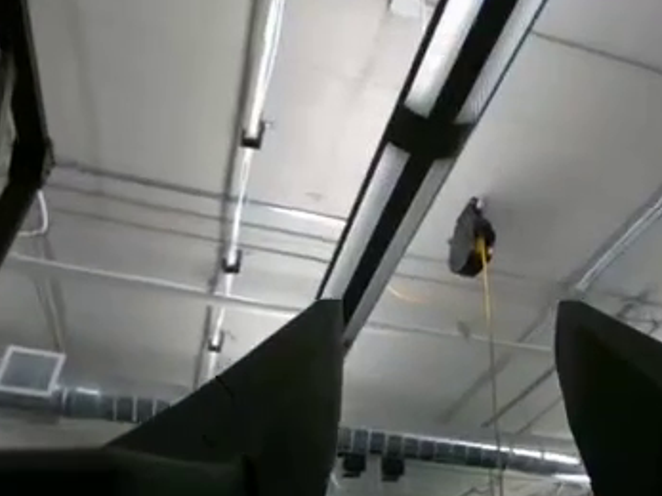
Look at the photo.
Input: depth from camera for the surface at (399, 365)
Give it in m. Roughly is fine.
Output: 2.18 metres
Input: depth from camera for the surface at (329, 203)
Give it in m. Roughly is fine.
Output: 1.57 metres
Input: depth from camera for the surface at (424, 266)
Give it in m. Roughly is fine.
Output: 1.73 metres
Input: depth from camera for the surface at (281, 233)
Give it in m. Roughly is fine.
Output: 1.70 metres
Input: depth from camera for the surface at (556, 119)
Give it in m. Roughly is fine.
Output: 1.25 metres
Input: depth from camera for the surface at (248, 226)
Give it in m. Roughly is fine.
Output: 1.69 metres
